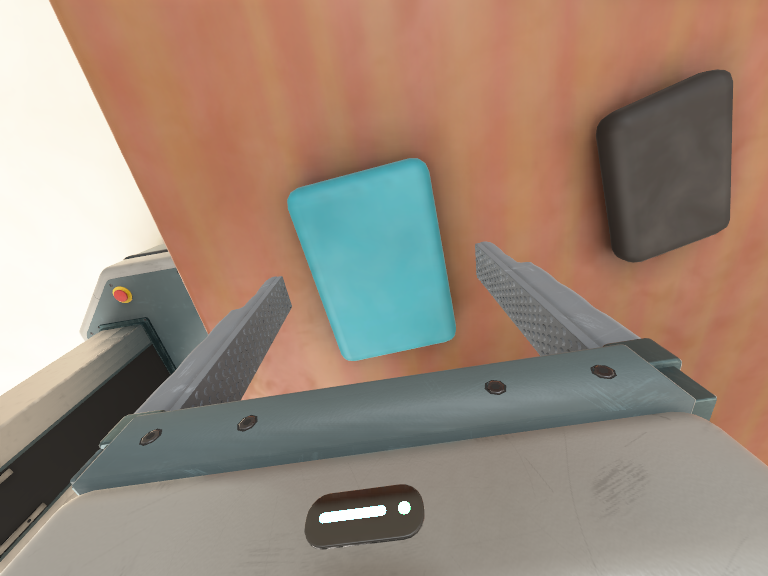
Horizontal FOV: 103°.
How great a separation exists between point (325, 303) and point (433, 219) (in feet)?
0.36

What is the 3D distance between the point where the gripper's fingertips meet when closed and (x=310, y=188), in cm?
8.3

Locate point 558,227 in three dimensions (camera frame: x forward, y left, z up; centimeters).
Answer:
(26.2, -14.9, 5.2)

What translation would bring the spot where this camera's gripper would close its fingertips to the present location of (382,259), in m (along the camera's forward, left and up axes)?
(0.032, -0.001, 0.014)

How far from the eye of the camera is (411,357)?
1.034 ft

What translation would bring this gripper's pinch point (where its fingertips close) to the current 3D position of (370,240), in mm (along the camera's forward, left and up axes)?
(26, 8, 28)

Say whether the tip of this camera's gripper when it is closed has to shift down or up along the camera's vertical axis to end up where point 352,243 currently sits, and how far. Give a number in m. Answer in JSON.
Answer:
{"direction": "up", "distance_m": 0.026}

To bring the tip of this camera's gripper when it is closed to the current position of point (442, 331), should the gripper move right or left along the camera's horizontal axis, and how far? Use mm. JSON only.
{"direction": "right", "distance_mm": 54}

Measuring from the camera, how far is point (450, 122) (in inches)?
9.01

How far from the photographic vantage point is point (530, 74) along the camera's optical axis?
0.22 metres

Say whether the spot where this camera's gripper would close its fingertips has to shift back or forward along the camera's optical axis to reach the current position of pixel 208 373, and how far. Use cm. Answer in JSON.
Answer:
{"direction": "back", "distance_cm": 9.3}

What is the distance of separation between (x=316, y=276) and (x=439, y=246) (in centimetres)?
10.1

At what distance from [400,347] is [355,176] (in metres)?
0.15

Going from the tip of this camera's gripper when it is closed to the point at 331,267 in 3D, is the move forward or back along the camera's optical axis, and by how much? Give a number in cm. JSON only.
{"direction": "forward", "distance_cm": 3.4}

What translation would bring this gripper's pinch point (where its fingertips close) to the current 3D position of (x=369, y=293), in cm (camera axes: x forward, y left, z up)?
(4.4, 0.9, -1.3)

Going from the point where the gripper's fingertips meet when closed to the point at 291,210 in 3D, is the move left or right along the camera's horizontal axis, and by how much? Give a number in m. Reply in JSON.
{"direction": "left", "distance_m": 0.066}

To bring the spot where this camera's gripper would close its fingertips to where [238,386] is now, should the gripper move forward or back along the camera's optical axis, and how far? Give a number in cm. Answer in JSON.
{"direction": "back", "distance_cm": 7.6}

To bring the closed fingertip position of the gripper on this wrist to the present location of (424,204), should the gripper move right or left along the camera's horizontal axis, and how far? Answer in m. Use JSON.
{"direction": "right", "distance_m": 0.032}

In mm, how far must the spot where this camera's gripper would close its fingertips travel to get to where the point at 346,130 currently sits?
115

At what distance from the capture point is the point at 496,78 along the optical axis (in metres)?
0.22
